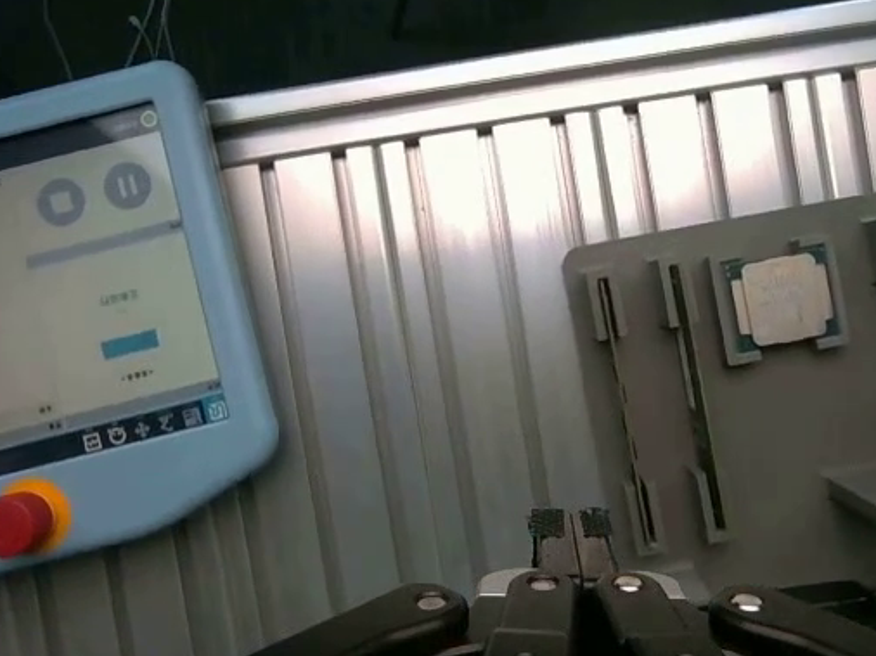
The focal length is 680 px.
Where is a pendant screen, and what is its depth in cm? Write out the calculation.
Position in the image: (78, 270)
Opposite edges: (31, 134), (104, 447)
Size in the image = √((104 - 31)² + (447 - 134)²) = 321 px
Actual size ≈ 16.3 cm
Distance = focal length · actual size / size in the image = 680 · 16.3 / 321 = 34.5 cm
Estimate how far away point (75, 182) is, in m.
0.341
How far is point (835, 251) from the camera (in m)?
0.360
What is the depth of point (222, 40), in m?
1.196
